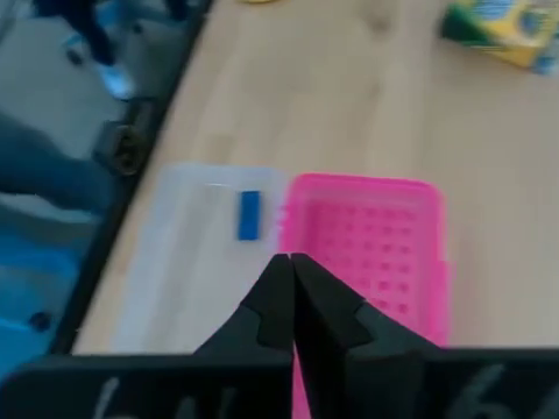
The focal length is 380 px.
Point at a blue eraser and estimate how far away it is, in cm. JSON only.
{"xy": [249, 215], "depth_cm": 37.7}
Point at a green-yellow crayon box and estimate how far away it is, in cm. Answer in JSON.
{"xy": [507, 27], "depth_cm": 36.8}
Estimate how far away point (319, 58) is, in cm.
43.6
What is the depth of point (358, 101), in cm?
40.6
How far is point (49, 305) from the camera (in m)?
1.241
